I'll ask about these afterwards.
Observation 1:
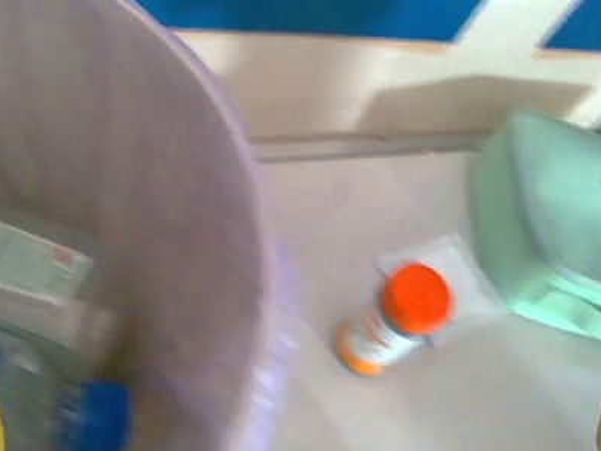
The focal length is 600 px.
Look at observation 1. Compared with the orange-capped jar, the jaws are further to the left in the image.
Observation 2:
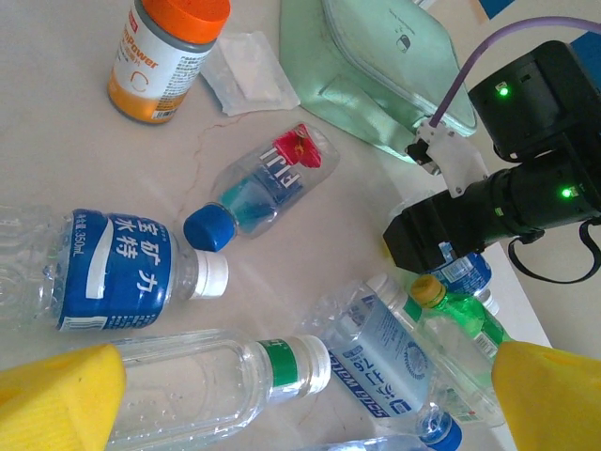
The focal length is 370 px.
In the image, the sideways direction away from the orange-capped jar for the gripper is right.
